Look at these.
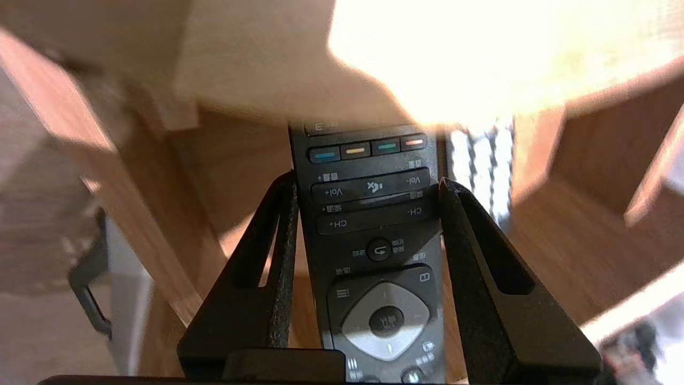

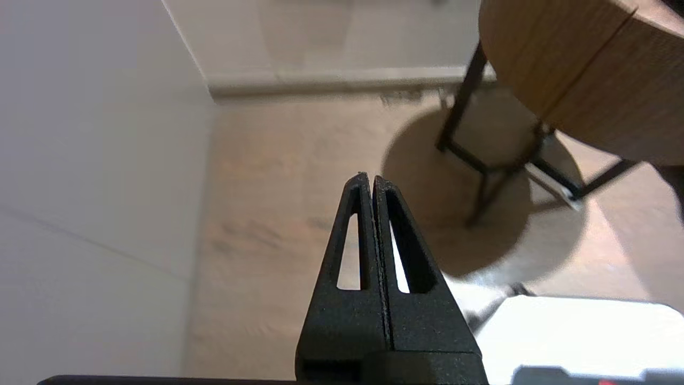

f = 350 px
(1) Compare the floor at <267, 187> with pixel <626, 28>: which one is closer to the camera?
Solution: pixel <626, 28>
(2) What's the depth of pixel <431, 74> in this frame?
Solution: 1.040 meters
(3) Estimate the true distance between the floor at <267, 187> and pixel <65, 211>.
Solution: 0.482 meters
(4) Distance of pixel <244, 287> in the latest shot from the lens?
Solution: 0.807 meters
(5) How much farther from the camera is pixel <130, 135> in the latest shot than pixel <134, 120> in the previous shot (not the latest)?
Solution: 0.478 meters
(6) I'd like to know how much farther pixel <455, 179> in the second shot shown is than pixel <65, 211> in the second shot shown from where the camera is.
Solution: 0.452 meters
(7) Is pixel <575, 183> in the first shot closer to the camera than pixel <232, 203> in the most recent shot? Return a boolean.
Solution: true
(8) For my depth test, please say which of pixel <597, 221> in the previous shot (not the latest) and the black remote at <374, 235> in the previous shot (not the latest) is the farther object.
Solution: pixel <597, 221> in the previous shot (not the latest)
